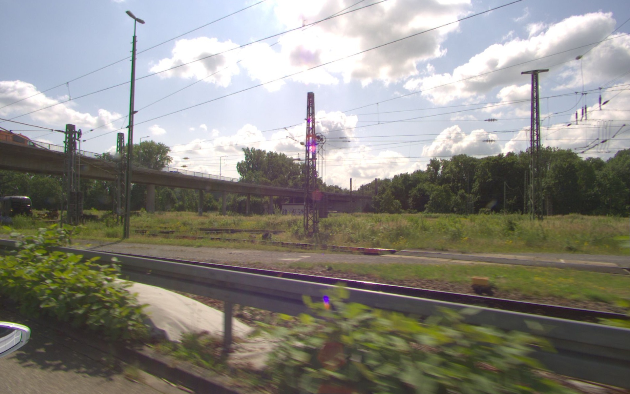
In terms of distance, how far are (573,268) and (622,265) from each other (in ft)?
9.77

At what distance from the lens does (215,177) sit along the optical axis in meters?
72.1

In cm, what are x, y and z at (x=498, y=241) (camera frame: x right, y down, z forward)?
(895, 181, 1577)

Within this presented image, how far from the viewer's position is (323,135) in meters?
20.9

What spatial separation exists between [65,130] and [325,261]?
68.0 ft

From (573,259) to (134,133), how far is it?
21.8 metres

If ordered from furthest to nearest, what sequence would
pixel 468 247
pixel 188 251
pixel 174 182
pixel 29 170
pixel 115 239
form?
pixel 174 182, pixel 29 170, pixel 115 239, pixel 468 247, pixel 188 251

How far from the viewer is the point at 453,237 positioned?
54.5ft

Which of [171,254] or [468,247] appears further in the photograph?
[468,247]

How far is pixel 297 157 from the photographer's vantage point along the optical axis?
24.6 meters

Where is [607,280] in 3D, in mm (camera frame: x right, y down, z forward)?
(7144, 1823, 7872)

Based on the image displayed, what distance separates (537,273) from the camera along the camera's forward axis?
8.53 meters

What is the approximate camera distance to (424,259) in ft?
36.8

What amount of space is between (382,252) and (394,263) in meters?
3.71

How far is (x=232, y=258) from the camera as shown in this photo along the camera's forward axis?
1100 centimetres

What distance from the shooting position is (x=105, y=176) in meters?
58.0

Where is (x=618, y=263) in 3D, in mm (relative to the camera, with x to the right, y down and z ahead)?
(10618, 2044, 11281)

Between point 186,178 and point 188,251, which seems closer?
point 188,251

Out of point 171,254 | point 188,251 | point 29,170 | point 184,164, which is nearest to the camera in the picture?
point 171,254

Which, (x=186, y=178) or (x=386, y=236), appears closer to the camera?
(x=386, y=236)

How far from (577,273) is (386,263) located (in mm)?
5007

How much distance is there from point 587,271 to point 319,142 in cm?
1509

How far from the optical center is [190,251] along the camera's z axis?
12.7 metres
